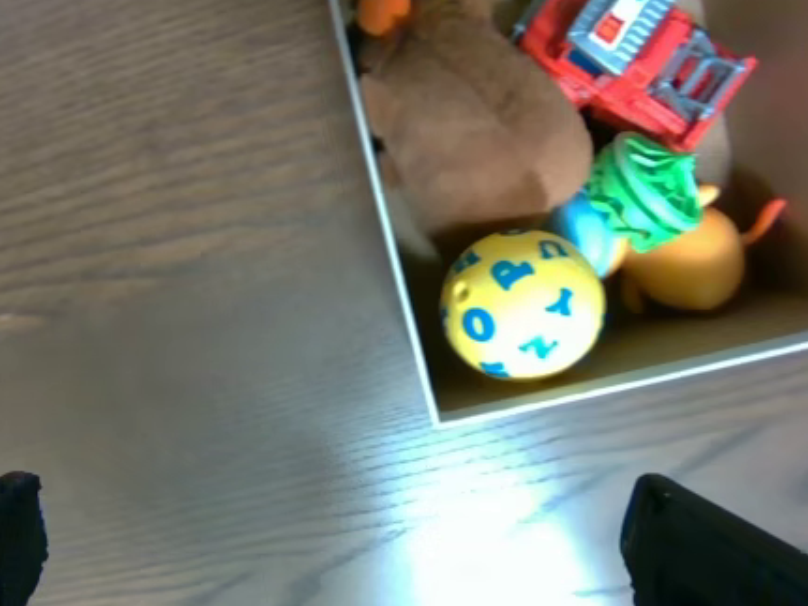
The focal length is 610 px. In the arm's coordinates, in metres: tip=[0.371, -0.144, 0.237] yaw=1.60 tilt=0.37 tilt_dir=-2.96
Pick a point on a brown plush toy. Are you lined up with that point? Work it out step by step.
Brown plush toy: pixel (477, 122)
Where the gripper would land: (350, 312)
Gap right in the image ≈ 0.049 m
Gap up in the image ≈ 0.086 m
Image right, in the arm's axes = (cos(yaw), sin(yaw)) = (cos(1.60), sin(1.60)) = (-0.029, 1.000)
Image up, in the arm's axes = (-sin(yaw), cos(yaw)) = (-1.000, -0.029)
Move = gap right × image right + gap up × image up = 0.049 × (-0.029, 1.000) + 0.086 × (-1.000, -0.029) = (-0.087, 0.047) m
Target = tip + move = (0.371, -0.144) + (-0.087, 0.047) = (0.284, -0.097) m
Distance to move = √((-0.087)² + 0.047²) = 0.099 m
Lined up (within 0.02 m)? 0.099 ≥ 0.02, so no
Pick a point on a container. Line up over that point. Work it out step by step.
Container: pixel (805, 143)
Where the gripper would land: (350, 312)
Gap right in the image ≈ 0.193 m
Gap up in the image ≈ 0.083 m
Image right, in the arm's axes = (cos(yaw), sin(yaw)) = (cos(1.60), sin(1.60)) = (-0.029, 1.000)
Image up, in the arm's axes = (-sin(yaw), cos(yaw)) = (-1.000, -0.029)
Move = gap right × image right + gap up × image up = 0.193 × (-0.029, 1.000) + 0.083 × (-1.000, -0.029) = (-0.089, 0.191) m
Target = tip + move = (0.371, -0.144) + (-0.089, 0.191) = (0.282, 0.047) m
Distance to move = √((-0.089)² + 0.191²) = 0.211 m
Lined up before the move (within 0.02 m)? 0.211 ≥ 0.02, so no
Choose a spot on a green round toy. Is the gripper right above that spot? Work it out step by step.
Green round toy: pixel (643, 175)
Where the gripper would land: (350, 312)
Gap right in the image ≈ 0.119 m
Gap up in the image ≈ 0.068 m
Image right, in the arm's axes = (cos(yaw), sin(yaw)) = (cos(1.60), sin(1.60)) = (-0.029, 1.000)
Image up, in the arm's axes = (-sin(yaw), cos(yaw)) = (-1.000, -0.029)
Move = gap right × image right + gap up × image up = 0.119 × (-0.029, 1.000) + 0.068 × (-1.000, -0.029) = (-0.071, 0.117) m
Target = tip + move = (0.371, -0.144) + (-0.071, 0.117) = (0.300, -0.027) m
Distance to move = √((-0.071)² + 0.117²) = 0.137 m
Lined up (within 0.02 m)? 0.137 ≥ 0.02, so no
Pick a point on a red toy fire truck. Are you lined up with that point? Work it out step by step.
Red toy fire truck: pixel (634, 62)
Where the gripper would land: (350, 312)
Gap right in the image ≈ 0.116 m
Gap up in the image ≈ 0.114 m
Image right, in the arm's axes = (cos(yaw), sin(yaw)) = (cos(1.60), sin(1.60)) = (-0.029, 1.000)
Image up, in the arm's axes = (-sin(yaw), cos(yaw)) = (-1.000, -0.029)
Move = gap right × image right + gap up × image up = 0.116 × (-0.029, 1.000) + 0.114 × (-1.000, -0.029) = (-0.117, 0.113) m
Target = tip + move = (0.371, -0.144) + (-0.117, 0.113) = (0.254, -0.031) m
Distance to move = √((-0.117)² + 0.113²) = 0.163 m
Lined up (within 0.02 m)? 0.163 ≥ 0.02, so no
